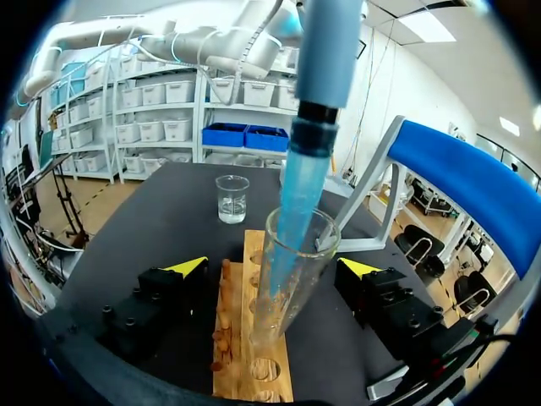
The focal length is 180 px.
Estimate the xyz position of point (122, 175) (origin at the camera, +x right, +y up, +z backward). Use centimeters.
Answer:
(-198.2, 28.9, -168.7)

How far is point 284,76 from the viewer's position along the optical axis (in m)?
1.644

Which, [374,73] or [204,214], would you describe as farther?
[374,73]

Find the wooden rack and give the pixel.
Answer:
[247, 364]

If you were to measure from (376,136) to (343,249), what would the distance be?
2.642m

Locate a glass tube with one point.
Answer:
(287, 292)

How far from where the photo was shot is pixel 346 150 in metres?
2.357

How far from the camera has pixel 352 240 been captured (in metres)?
0.336

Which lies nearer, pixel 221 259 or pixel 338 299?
pixel 338 299

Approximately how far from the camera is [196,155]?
1702mm

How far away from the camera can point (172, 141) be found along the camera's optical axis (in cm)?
161.3

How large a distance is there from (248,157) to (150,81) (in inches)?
67.92

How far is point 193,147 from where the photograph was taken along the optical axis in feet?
5.435

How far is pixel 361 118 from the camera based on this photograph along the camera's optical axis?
6.787ft

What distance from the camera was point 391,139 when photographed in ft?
0.709

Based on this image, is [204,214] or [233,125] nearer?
[204,214]

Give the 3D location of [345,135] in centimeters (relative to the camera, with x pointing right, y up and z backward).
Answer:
(99.3, 86.3, -224.8)

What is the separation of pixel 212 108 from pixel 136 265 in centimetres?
207.4

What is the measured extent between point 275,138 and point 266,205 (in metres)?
1.307
